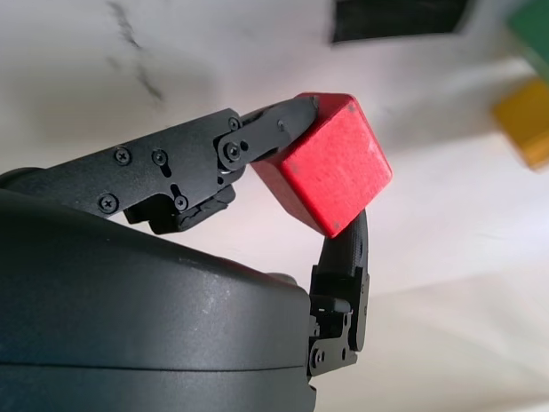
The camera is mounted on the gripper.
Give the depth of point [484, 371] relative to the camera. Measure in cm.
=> about 61.1 cm
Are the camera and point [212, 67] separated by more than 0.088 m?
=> yes
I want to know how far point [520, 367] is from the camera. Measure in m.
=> about 0.613 m
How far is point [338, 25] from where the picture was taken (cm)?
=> about 18.4 cm
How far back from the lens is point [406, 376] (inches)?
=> about 24.1 in
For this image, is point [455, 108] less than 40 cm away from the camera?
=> yes
